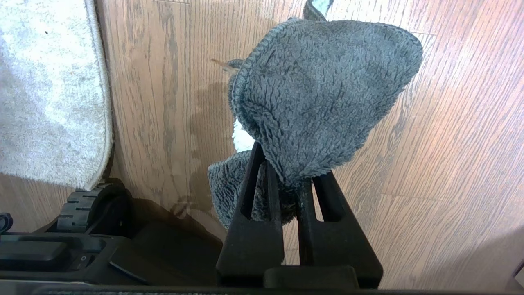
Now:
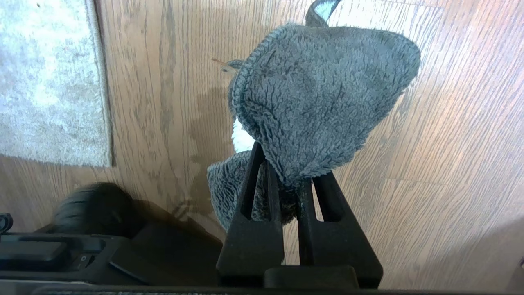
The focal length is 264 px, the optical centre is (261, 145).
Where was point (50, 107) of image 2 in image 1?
[59, 127]
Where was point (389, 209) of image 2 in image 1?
[385, 223]
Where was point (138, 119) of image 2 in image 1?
[142, 137]
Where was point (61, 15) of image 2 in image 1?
[68, 41]
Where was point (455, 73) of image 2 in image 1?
[449, 96]
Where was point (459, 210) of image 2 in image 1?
[453, 224]
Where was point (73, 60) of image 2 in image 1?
[79, 83]
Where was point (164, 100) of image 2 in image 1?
[167, 121]
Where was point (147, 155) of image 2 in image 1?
[150, 172]
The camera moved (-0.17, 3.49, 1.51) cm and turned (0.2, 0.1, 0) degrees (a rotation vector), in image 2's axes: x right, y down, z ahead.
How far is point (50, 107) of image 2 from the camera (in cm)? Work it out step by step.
Same point in image 1: (59, 127)
Lens distortion: small
With the camera's turn undone = (59, 127) rotated by (-0.2, -0.1, 0) degrees = (58, 128)
Disparity in y = 128 - 107 = 21 px
Pixels from centre = 128 - 145 = -17 px
Depth = (focal length × move down - pixels from centre × move ahead) / disparity = (264 × 3.49 - (-17) × 1.51) / 21 = (921.36 - (-25.67)) / 21 = 947.03 / 21 = 45.1 cm
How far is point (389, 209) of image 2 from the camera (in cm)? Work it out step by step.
Same point in image 1: (385, 223)
Lens distortion: small
With the camera's turn undone = (385, 223) rotated by (-0.2, -0.1, 0) degrees = (385, 224)
Disparity in y = 224 - 209 = 15 px
Pixels from centre = 224 - 145 = 79 px
Depth = (focal length × move down - pixels from centre × move ahead) / disparity = (264 × 3.49 - 79 × 1.51) / 15 = (921.36 - 119.29) / 15 = 802.07 / 15 = 53.5 cm
